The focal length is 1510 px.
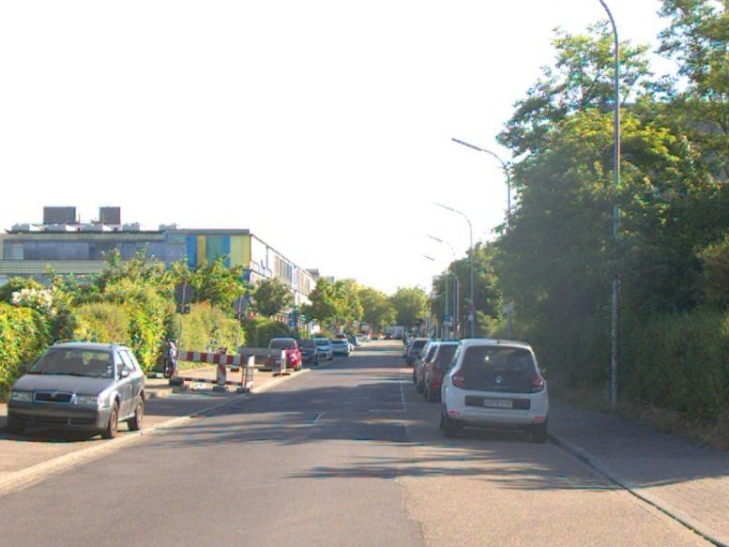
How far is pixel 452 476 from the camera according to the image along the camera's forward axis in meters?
17.5

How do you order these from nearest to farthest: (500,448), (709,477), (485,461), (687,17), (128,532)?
(128,532) < (709,477) < (485,461) < (500,448) < (687,17)

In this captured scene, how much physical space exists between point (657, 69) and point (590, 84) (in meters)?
4.72

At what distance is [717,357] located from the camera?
2166cm

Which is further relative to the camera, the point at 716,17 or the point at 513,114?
the point at 716,17

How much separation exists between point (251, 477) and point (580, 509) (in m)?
3.85

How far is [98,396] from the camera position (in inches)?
942

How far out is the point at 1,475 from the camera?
669 inches

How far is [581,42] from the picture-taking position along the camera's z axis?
134ft

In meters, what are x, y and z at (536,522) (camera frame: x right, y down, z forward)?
(1.48, 2.04, 13.05)

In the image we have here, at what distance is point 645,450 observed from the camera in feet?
71.4

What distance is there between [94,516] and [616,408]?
18945 mm

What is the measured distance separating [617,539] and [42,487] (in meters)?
6.52

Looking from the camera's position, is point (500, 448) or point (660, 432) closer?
point (500, 448)

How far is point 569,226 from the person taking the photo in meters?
42.7

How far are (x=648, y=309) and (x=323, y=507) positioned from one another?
17761 mm

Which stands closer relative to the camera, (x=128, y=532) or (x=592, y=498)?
(x=128, y=532)

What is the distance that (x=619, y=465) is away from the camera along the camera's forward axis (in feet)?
65.3

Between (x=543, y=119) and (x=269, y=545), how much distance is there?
105 feet

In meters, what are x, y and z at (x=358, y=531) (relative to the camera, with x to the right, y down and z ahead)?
(-0.05, 1.94, 11.91)

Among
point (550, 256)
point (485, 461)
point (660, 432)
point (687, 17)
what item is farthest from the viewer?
point (687, 17)

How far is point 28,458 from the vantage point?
19.7m

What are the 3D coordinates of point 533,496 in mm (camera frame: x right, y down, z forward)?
(1711, 2152, 15311)
